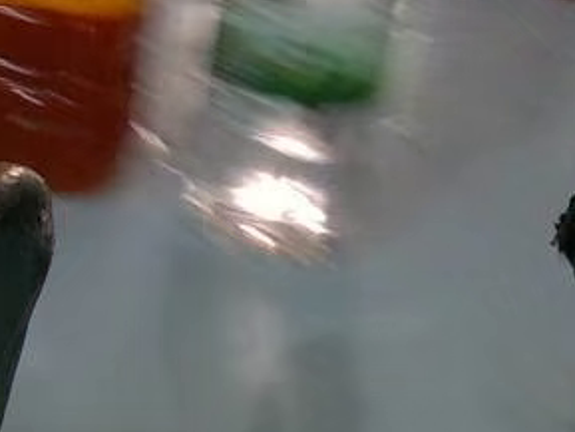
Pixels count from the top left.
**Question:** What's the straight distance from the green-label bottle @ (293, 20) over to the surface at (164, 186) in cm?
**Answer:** Around 8.9 centimetres

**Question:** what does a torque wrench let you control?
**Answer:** how tightly a bolt is turned

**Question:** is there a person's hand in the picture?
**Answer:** no, there's no hand in view.

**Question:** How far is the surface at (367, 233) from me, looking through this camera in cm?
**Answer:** Around 27.1 centimetres

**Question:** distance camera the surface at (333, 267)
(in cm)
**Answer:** Around 25.0 centimetres

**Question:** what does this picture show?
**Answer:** a blurry close-up of a shiny clear object with a green band and a reddish-brown item beside it, on a pale grey surface with dark gripper tips at the sides.

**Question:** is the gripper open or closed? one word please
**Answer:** open

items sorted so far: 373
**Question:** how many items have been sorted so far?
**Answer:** 373 items have been sorted so far.

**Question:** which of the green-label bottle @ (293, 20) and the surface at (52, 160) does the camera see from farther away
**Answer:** The surface at (52, 160)

